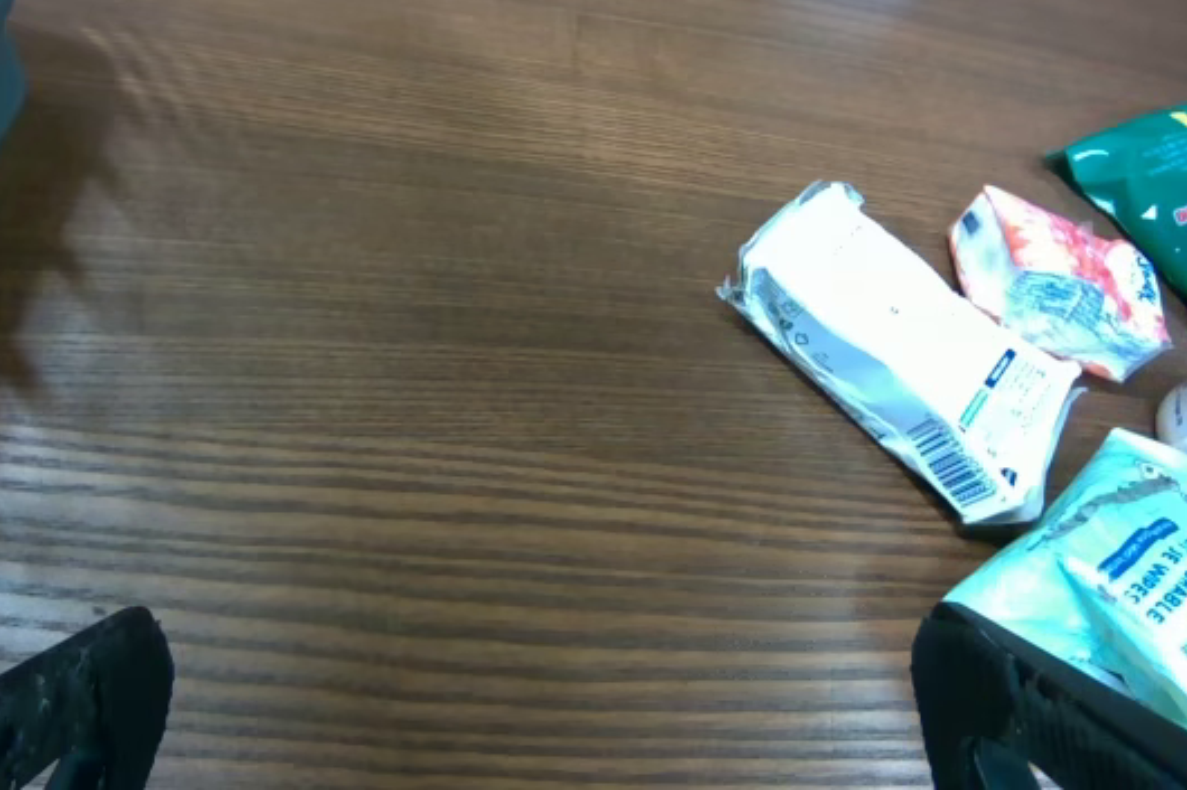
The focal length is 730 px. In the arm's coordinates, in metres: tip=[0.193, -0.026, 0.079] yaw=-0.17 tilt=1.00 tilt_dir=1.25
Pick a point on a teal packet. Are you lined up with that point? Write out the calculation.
Teal packet: pixel (1163, 171)
Going straight down, the gripper lands at: (454, 720)
Offset right in the image ≈ 0.314 m
Offset up in the image ≈ 0.240 m
Image right, in the arm's axes = (cos(yaw), sin(yaw)) = (cos(-0.17), sin(-0.17)) = (0.986, -0.169)
Image up, in the arm's axes = (-sin(yaw), cos(yaw)) = (0.169, 0.986)
Move = offset right * image right + offset up * image up = 0.314 * (0.986, -0.169) + 0.240 * (0.169, 0.986) = (0.350, 0.184) m
Goal = tip + move = (0.193, -0.026) + (0.350, 0.184) = (0.543, 0.158) m
Distance to move = sqrt(0.350^2 + 0.184^2) = 0.395 m
Lined up (within 0.02 m)? 0.395 >= 0.02, so no
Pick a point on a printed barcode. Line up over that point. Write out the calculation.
Printed barcode: pixel (959, 475)
Going straight down, the gripper lands at: (454, 720)
Offset right in the image ≈ 0.155 m
Offset up in the image ≈ 0.073 m
Image right, in the arm's axes = (cos(yaw), sin(yaw)) = (cos(-0.17), sin(-0.17)) = (0.986, -0.169)
Image up, in the arm's axes = (-sin(yaw), cos(yaw)) = (0.169, 0.986)
Move = offset right * image right + offset up * image up = 0.155 * (0.986, -0.169) + 0.073 * (0.169, 0.986) = (0.165, 0.046) m
Goal = tip + move = (0.193, -0.026) + (0.165, 0.046) = (0.358, 0.020) m
Distance to move = sqrt(0.165^2 + 0.046^2) = 0.171 m
Lined up already (within 0.02 m)? 0.171 >= 0.02, so no
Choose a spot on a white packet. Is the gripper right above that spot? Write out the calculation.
White packet: pixel (950, 388)
Going straight down, the gripper lands at: (454, 720)
Offset right in the image ≈ 0.152 m
Offset up in the image ≈ 0.100 m
Image right, in the arm's axes = (cos(yaw), sin(yaw)) = (cos(-0.17), sin(-0.17)) = (0.986, -0.169)
Image up, in the arm's axes = (-sin(yaw), cos(yaw)) = (0.169, 0.986)
Move = offset right * image right + offset up * image up = 0.152 * (0.986, -0.169) + 0.100 * (0.169, 0.986) = (0.167, 0.073) m
Goal = tip + move = (0.193, -0.026) + (0.167, 0.073) = (0.360, 0.047) m
Distance to move = sqrt(0.167^2 + 0.073^2) = 0.182 m
Lined up (within 0.02 m)? 0.182 >= 0.02, so no
